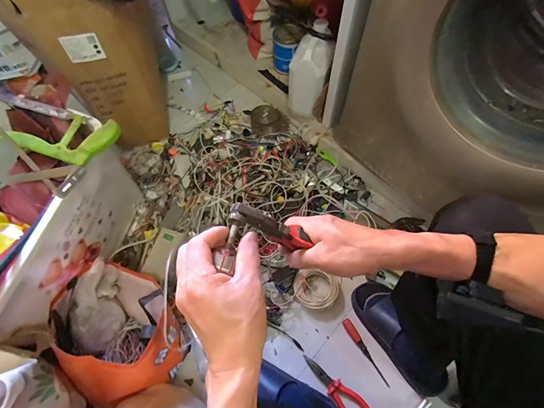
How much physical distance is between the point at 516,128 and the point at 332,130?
44.6 centimetres

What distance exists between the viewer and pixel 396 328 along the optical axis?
2.241 feet

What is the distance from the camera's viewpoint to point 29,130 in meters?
0.729

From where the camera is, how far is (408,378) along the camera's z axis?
70.7cm

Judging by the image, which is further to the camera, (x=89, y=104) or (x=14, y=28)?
(x=89, y=104)

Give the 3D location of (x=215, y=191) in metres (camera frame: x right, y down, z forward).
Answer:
(-0.165, -0.035, 0.865)

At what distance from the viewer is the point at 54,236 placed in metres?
0.601

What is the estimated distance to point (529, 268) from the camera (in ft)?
0.998

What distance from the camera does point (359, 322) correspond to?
757mm

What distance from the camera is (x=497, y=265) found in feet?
1.024

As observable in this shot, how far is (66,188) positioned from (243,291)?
0.455 meters

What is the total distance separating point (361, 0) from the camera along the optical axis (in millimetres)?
566

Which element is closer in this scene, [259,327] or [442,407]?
[259,327]

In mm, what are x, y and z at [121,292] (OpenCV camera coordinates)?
(-394, 233, 778)

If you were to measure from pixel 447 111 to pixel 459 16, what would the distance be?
15.1 cm

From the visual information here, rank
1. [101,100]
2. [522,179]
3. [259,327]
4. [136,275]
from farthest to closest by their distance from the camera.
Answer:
[101,100]
[136,275]
[522,179]
[259,327]

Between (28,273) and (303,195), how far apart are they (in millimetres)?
639

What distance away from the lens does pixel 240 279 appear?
0.282 m

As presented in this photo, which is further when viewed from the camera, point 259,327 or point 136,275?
point 136,275

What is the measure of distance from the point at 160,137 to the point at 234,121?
0.271 meters

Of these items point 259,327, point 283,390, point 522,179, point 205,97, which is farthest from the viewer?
point 205,97

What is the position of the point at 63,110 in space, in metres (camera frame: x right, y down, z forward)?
(-0.463, -0.207, 0.660)

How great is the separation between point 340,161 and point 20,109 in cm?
83.2
